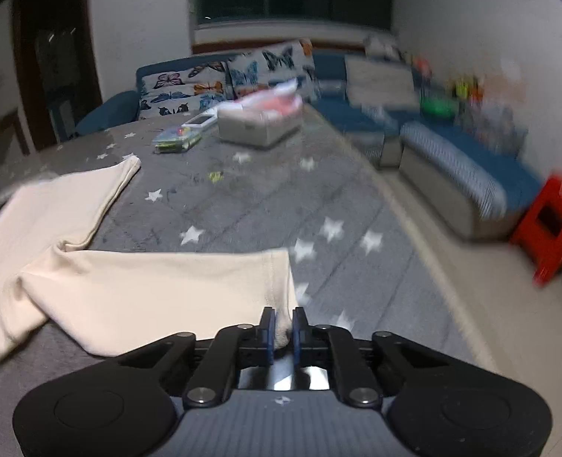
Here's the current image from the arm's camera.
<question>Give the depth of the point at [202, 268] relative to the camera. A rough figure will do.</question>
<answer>Roughly 20 centimeters from the viewpoint.</answer>
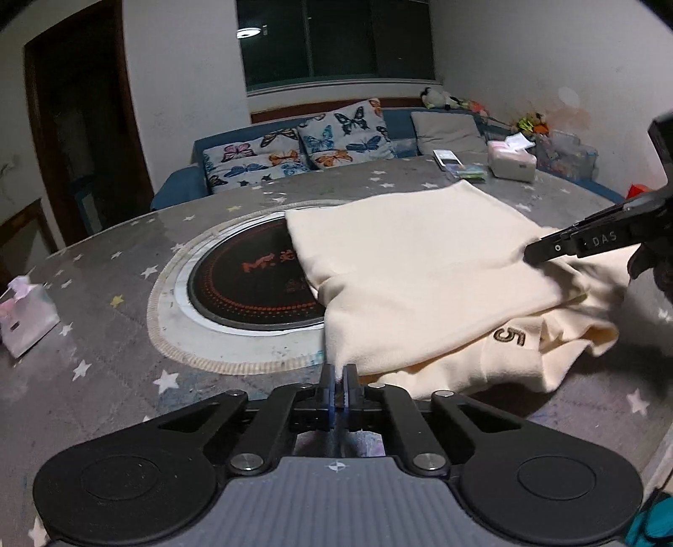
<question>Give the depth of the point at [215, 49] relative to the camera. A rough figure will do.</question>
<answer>Roughly 149 centimeters from the viewpoint.</answer>
